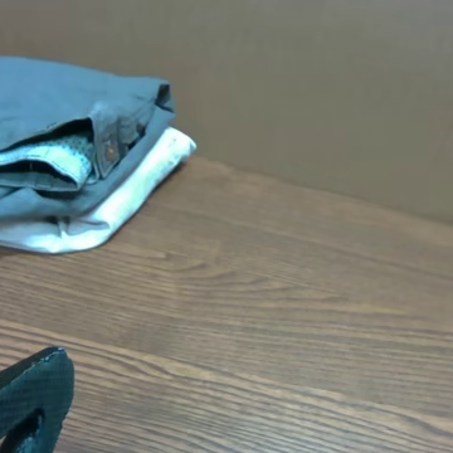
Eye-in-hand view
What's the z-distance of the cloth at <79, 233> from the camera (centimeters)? 36.3
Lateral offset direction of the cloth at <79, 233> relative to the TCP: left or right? left
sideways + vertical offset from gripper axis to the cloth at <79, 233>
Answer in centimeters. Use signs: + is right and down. [-16.9, 9.2]
